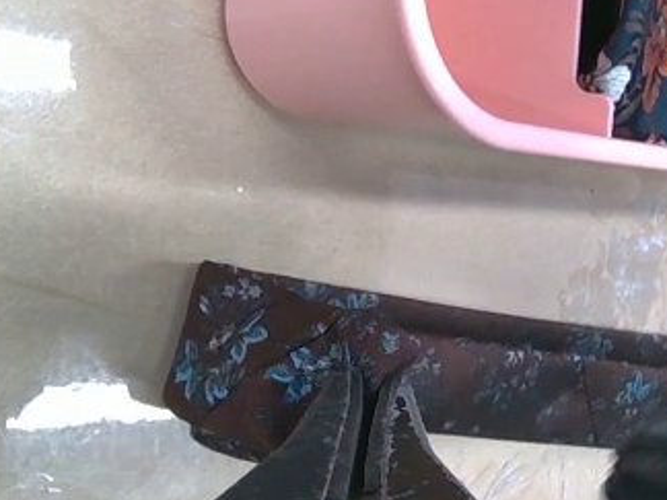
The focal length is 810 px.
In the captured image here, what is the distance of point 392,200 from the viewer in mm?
236

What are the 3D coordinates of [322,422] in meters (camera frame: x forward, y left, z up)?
(0.115, 0.001, -0.025)

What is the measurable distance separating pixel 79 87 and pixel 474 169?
0.123 m

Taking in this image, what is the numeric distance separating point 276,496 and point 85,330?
4.45 inches

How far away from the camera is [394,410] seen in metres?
0.120

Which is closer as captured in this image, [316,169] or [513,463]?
[316,169]

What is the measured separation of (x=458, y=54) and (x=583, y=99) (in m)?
0.046

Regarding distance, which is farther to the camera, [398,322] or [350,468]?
[398,322]

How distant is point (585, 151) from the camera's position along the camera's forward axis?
0.154 meters

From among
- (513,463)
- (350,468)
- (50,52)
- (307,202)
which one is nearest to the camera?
(350,468)

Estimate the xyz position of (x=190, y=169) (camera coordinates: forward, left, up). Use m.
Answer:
(0.200, 0.034, 0.019)

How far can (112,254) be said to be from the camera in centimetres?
19.1

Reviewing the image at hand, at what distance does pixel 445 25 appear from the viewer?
21.2cm

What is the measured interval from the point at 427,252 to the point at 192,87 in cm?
8.8

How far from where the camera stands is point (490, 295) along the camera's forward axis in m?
0.263

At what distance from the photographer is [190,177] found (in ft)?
0.658

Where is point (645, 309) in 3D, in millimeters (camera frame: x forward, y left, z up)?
(315, -127, -24)

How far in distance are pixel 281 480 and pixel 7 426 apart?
0.362ft

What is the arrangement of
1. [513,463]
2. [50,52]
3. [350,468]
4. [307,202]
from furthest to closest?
[513,463] > [307,202] > [50,52] > [350,468]

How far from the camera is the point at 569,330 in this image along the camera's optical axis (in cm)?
26.9

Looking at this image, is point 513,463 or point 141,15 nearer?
point 141,15

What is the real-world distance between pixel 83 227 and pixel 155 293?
0.077ft

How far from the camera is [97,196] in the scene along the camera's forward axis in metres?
0.188
